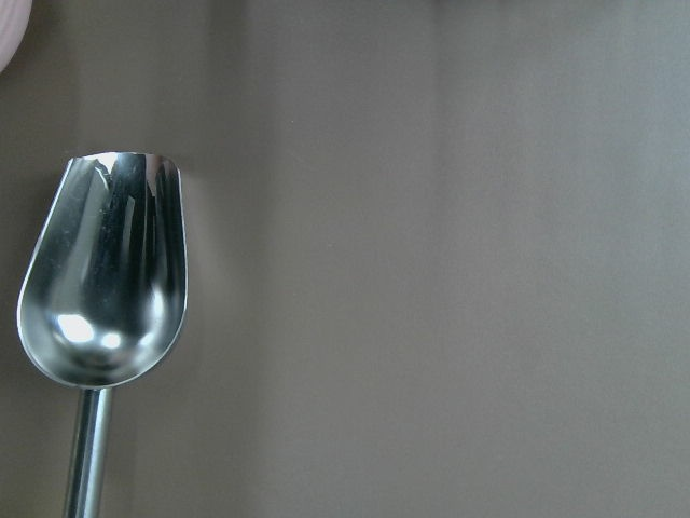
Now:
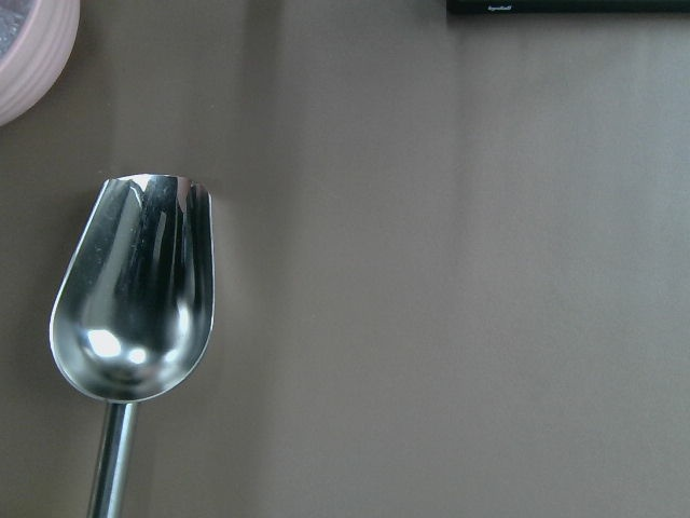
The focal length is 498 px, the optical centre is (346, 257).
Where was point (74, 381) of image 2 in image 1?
[45, 368]
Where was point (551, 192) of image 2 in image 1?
[537, 156]
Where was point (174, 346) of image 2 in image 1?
[149, 330]
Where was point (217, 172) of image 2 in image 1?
[187, 147]
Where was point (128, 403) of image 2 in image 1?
[102, 388]
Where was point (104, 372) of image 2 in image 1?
[76, 358]
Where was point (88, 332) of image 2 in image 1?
[59, 317]
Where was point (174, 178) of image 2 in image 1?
[142, 156]
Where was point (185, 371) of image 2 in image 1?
[160, 354]
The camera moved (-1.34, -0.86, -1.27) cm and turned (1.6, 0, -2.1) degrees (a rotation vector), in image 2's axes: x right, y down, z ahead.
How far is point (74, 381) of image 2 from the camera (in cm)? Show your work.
Same point in image 1: (45, 368)
Lens distortion: small
Corrected for the turn = (45, 368) rotated by (-1.6, 0, 2.1) degrees = (39, 371)
Shift in x = 39 − 74 = -35 px
Pixels from centre = 39 − 346 = -307 px
Depth = (focal length × move right − pixels from centre × move ahead) / shift = (498 × (-1.34) − (-307) × (-1.27)) / (-35) = (-667.32 − 389.89) / (-35) = -1057.21 / (-35) = 30.2 cm
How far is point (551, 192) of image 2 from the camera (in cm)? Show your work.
Same point in image 1: (537, 156)
Lens distortion: small
Corrected for the turn = (537, 156) rotated by (-1.6, 0, 2.1) degrees = (539, 177)
Shift in y = 177 − 192 = -15 px
Pixels from centre = 177 − 257 = -80 px
Depth = (focal length × move down − pixels from centre × move ahead) / shift = (498 × (-0.86) − (-80) × (-1.27)) / (-15) = (-428.28 − 101.6) / (-15) = -529.88 / (-15) = 35.3 cm
